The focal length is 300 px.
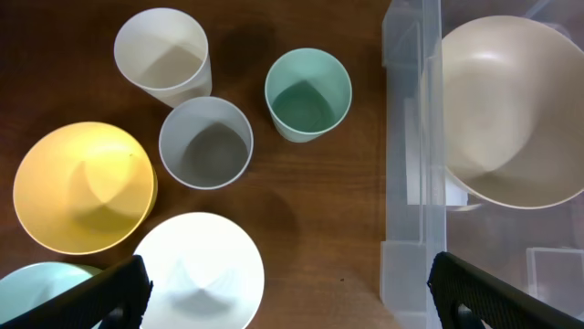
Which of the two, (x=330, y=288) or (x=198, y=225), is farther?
(x=330, y=288)

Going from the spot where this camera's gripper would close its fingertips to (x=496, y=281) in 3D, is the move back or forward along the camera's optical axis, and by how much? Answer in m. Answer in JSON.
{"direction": "back", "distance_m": 0.023}

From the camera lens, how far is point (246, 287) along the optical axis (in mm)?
296

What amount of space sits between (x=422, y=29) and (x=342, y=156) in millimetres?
151

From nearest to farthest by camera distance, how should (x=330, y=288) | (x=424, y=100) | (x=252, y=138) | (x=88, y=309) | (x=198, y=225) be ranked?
(x=88, y=309) < (x=424, y=100) < (x=252, y=138) < (x=198, y=225) < (x=330, y=288)

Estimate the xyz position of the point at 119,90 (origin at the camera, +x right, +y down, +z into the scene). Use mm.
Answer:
(-193, -83, 328)

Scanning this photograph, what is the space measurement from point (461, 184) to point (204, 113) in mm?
268

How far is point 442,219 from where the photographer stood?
0.651 ft

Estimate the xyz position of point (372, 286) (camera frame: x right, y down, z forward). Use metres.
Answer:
(0.086, 0.130, 0.318)

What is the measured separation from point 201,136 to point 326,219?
0.533ft

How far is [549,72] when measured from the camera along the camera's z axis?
1.085 ft

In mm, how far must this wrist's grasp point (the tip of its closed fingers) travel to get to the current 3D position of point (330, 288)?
243

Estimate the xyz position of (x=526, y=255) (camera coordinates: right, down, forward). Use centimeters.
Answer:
(26.8, 10.3, 33.6)

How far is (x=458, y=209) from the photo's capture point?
338mm

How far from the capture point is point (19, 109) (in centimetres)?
31.7

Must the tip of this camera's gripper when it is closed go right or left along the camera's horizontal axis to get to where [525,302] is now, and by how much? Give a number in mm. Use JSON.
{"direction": "right", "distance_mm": 50}

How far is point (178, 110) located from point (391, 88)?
0.801 ft

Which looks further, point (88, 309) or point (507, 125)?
point (507, 125)

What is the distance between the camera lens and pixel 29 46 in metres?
0.328

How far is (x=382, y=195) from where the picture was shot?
0.334 m

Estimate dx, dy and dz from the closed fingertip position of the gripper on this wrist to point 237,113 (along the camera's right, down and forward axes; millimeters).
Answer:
(-46, -78, 158)

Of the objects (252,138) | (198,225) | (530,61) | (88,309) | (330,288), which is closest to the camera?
(88,309)

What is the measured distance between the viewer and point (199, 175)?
317mm

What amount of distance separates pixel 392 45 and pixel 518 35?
13.3 centimetres

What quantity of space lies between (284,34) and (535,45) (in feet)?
0.930

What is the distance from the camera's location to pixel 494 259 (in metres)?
0.332

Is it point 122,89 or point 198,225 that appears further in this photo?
point 122,89
